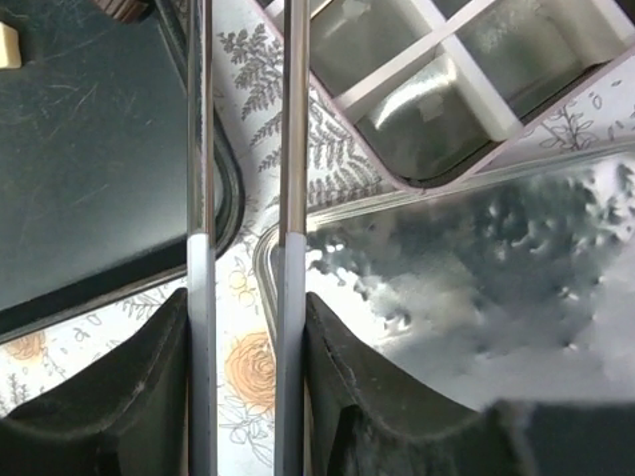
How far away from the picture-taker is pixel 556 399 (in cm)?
27.5

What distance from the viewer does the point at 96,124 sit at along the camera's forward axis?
0.279m

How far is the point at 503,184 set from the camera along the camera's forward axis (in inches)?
10.16

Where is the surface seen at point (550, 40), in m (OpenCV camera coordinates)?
(0.094, -0.081, 0.246)

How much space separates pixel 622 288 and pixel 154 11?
0.243m

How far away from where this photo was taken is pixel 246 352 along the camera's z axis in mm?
293

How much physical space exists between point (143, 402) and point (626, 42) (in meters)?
0.195

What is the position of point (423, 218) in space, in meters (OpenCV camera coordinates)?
(0.046, -0.009, 0.265)

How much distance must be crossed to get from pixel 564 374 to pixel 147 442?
24.6cm

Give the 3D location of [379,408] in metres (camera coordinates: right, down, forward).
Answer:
(0.008, 0.022, 0.075)

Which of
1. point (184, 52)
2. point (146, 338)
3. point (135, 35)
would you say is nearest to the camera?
point (146, 338)

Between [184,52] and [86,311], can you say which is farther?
[86,311]

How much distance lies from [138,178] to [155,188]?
0.011 metres

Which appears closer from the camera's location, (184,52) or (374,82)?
(374,82)

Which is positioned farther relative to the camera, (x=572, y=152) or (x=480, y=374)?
(x=480, y=374)

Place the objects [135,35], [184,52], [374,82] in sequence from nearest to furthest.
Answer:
1. [374,82]
2. [184,52]
3. [135,35]

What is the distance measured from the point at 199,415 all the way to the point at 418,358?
7.26 inches

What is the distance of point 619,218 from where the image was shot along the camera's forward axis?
0.840 ft

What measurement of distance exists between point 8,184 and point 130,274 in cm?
8.6

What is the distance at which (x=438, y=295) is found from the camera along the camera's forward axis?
27.2 cm

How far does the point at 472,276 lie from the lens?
26.8 cm

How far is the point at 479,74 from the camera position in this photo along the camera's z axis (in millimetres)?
206

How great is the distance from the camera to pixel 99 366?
3.51 inches
